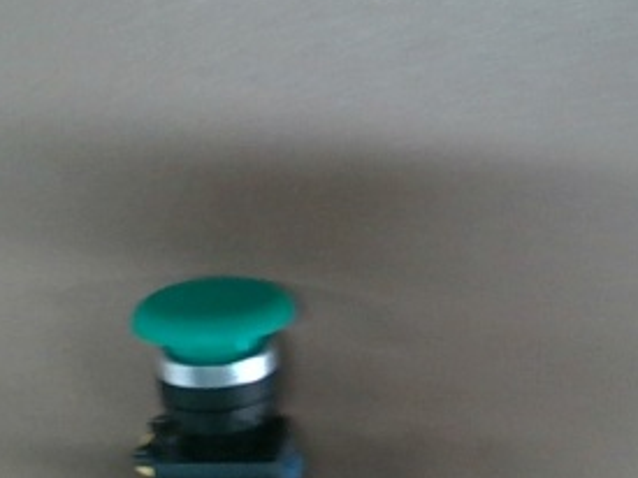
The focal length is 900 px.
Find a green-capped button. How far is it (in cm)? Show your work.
Position in the image: (216, 319)
Edge pixels: (133, 320), (291, 320)
Span in the image = 291 - 133 = 158 px
Real span ≈ 3.8 cm
Distance from the camera = focal length × real span / span in the image = 900 × 3.8 / 158 = 21.6 cm
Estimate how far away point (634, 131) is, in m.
0.223
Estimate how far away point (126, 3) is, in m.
0.218
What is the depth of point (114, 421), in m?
0.245
